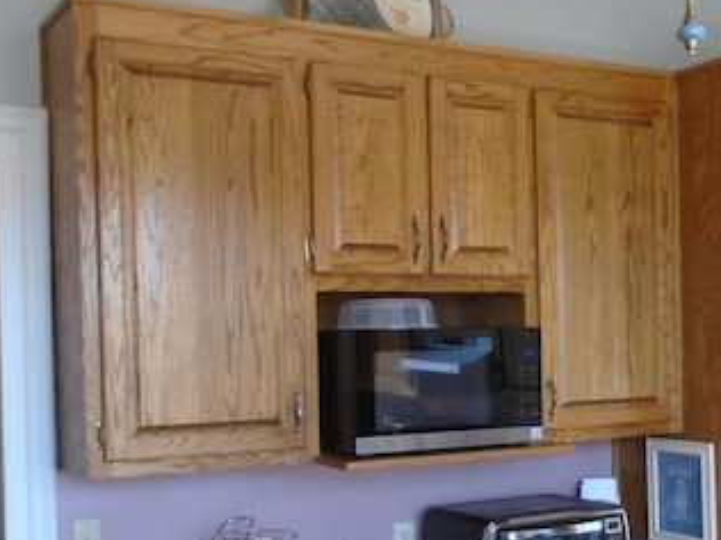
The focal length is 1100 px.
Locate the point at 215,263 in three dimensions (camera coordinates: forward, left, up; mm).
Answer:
(2451, 315, 12)

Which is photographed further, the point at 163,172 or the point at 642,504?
the point at 642,504

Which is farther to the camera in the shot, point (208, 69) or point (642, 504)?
point (642, 504)

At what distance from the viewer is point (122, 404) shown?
2.33m

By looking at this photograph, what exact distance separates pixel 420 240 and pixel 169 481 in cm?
84

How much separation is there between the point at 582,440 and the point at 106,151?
142 centimetres

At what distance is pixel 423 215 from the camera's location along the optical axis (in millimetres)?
2680

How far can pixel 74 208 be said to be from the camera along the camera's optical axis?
238 centimetres

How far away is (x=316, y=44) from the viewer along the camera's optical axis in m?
2.60

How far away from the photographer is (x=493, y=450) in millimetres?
2656

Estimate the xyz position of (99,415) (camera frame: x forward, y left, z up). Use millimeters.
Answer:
(2326, 545, -307)

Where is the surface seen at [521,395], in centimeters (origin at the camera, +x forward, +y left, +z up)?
(271, -40, -31)

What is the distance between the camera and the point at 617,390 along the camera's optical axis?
291cm

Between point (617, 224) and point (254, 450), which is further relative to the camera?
point (617, 224)

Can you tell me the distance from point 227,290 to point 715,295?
1332mm

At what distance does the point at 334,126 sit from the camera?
102 inches

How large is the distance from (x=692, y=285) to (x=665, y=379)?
269 mm

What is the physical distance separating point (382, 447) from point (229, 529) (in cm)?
49

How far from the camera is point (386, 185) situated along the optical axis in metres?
2.65

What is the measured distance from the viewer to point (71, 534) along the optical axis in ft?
8.40

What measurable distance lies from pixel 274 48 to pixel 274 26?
2.0 inches
